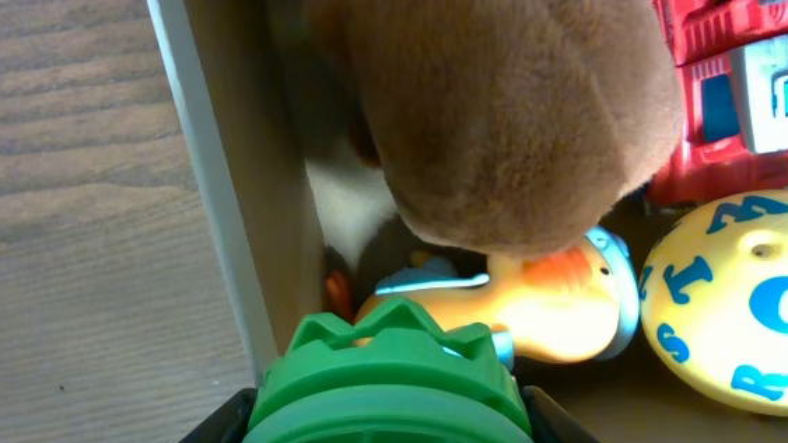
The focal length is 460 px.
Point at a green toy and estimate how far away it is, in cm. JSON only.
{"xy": [392, 425], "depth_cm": 6.8}
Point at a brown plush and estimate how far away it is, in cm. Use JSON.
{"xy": [515, 90], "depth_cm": 10.6}
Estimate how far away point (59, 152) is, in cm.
19.1
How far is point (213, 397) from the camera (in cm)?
20.9
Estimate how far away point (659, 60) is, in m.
0.107
